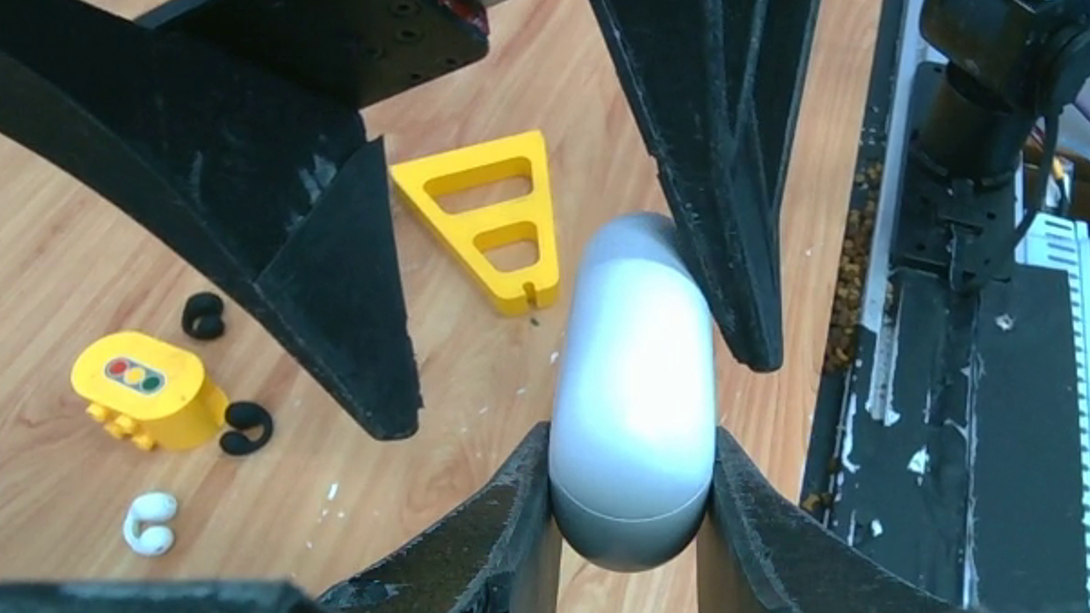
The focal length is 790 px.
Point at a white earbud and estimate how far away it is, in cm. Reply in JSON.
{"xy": [147, 523], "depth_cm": 34.7}
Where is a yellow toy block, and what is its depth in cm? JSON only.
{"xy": [147, 392], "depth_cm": 35.3}
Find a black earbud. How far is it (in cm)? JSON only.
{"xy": [243, 428], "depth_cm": 37.7}
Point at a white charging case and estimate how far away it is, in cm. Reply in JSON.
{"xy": [637, 358], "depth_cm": 11.8}
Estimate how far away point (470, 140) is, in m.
0.508
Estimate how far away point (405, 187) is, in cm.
45.9
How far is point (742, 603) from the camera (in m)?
0.087
